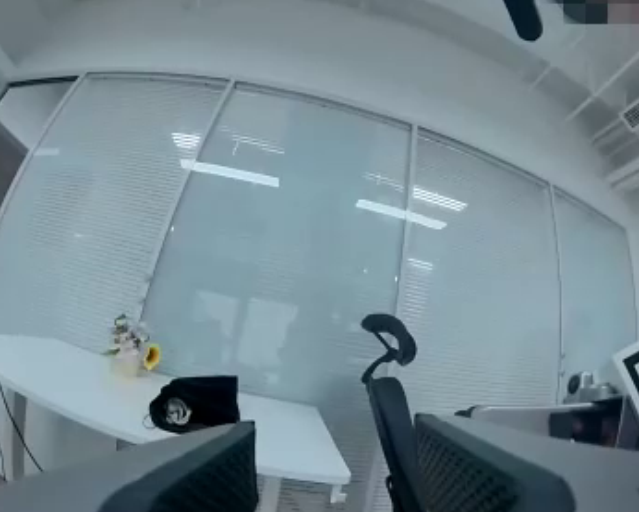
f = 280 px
- how far is pixel (373, 309) from pixel (455, 239) in real life
- 0.59 metres
- how far is pixel (303, 448) from pixel (192, 87) in real life
- 1.85 metres
- how far is pixel (440, 119) from pixel (392, 111) in real life
- 0.33 metres
- Could you check which is nearer to the camera, pixel (392, 111) or pixel (455, 239)?
- pixel (455, 239)
- Please report the distance between the lens and pixel (192, 87).
- 1.46 metres
- How much distance separates the camera from pixel (560, 215)?
- 1.53 metres
- I need to know which of pixel (373, 309) and pixel (303, 448) is farther from the camera.
- pixel (373, 309)
